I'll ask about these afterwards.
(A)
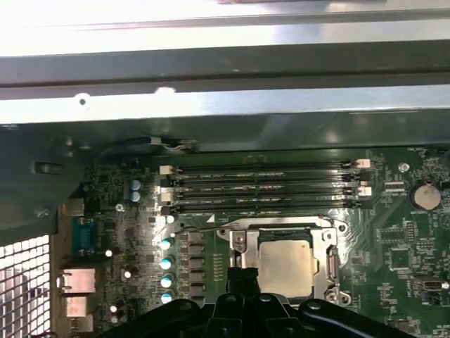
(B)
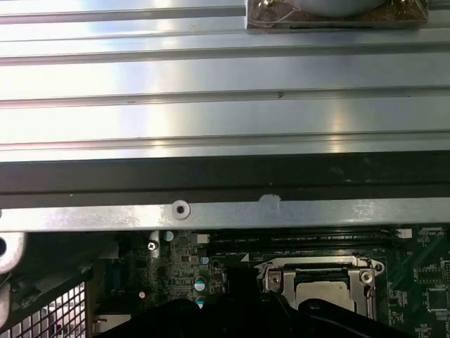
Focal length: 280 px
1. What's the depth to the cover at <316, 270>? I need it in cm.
21.3
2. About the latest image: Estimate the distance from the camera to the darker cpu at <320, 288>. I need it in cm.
20.7
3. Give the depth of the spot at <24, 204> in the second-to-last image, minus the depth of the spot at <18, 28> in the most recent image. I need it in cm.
-11.1
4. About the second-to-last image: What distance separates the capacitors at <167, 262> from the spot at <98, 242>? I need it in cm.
5.9
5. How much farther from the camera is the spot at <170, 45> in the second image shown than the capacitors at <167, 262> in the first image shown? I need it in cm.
4.0
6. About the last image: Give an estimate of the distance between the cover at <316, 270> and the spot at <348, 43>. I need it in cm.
19.9
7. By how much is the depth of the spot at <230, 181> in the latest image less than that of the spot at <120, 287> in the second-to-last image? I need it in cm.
14.9
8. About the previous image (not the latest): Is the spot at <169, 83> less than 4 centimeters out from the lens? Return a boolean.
False
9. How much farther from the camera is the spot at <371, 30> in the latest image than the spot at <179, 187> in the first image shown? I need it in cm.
3.3
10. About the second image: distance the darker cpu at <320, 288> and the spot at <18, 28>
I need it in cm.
34.1
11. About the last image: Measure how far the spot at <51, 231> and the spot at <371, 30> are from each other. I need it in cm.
28.9
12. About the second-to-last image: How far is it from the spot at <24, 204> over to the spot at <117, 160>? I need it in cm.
8.9
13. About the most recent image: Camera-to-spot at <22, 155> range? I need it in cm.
24.6
